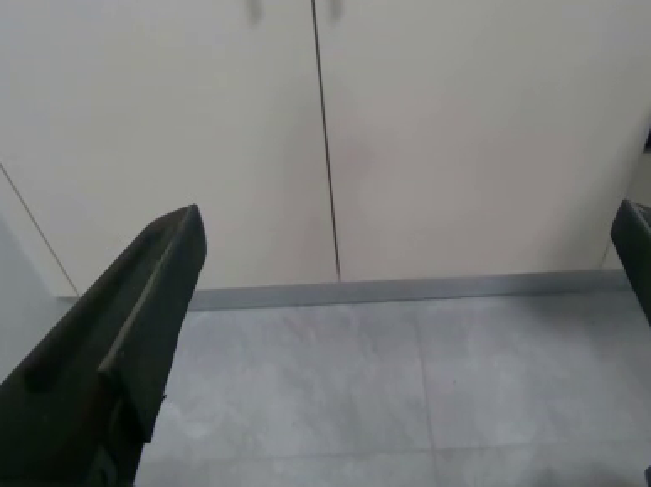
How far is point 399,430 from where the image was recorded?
2.511 feet

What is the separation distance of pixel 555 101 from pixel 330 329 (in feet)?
1.673

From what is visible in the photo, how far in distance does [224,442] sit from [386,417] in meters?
0.229

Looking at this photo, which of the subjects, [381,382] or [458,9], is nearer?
[458,9]

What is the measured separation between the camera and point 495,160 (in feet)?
2.220

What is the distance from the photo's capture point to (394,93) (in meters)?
0.613

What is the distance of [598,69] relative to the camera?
1.931 ft

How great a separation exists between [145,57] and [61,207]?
25.7cm

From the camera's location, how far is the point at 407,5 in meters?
0.545

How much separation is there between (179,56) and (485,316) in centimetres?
63.0

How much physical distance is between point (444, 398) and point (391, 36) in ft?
1.701

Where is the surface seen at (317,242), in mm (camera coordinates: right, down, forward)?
(-11, -1, 780)

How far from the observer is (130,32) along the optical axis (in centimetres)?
57.0

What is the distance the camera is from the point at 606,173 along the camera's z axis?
691mm

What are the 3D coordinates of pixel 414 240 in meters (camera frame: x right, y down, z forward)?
(0.128, -0.004, 0.777)

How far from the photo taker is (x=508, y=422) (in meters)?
0.760

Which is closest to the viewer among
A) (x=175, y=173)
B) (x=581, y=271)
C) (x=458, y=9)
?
(x=458, y=9)

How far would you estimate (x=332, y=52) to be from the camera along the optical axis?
1.905 feet

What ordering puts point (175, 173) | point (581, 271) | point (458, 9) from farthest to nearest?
point (581, 271) → point (175, 173) → point (458, 9)

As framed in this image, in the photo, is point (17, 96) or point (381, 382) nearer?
point (17, 96)

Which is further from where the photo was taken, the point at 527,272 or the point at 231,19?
the point at 527,272

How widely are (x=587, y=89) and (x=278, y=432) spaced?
0.603m

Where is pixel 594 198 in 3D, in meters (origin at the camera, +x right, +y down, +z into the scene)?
(0.369, -0.062, 0.721)
